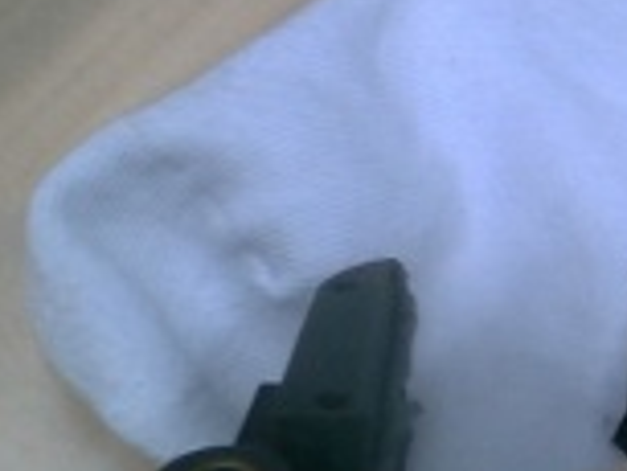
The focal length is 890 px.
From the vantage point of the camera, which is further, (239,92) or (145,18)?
(145,18)

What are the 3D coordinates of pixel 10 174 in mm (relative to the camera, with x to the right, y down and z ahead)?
(-39, -8, 124)

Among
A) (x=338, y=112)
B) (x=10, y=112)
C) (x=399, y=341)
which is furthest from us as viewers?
(x=10, y=112)

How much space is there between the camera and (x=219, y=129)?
10.0cm

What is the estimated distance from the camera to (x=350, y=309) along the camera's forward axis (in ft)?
0.282

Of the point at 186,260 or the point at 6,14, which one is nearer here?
the point at 186,260

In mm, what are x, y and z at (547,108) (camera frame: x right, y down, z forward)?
(31, -17, 115)

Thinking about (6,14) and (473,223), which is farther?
(6,14)

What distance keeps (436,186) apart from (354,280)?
0.057 ft

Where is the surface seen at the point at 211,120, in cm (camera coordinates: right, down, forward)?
(-1.1, -1.2, 10.0)

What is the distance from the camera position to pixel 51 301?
101mm

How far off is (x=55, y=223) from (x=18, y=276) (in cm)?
2.0

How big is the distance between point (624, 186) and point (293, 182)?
1.76 inches

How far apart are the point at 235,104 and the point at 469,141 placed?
0.091ft

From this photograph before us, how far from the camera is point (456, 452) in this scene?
9.2cm

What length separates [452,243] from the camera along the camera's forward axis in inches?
3.89

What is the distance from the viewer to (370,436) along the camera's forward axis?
6.9cm

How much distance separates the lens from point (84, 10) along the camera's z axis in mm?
138

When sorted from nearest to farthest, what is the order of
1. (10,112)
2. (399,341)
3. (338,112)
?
(399,341) < (338,112) < (10,112)

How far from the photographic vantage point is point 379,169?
10.2 cm

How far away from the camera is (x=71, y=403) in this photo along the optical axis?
106 millimetres
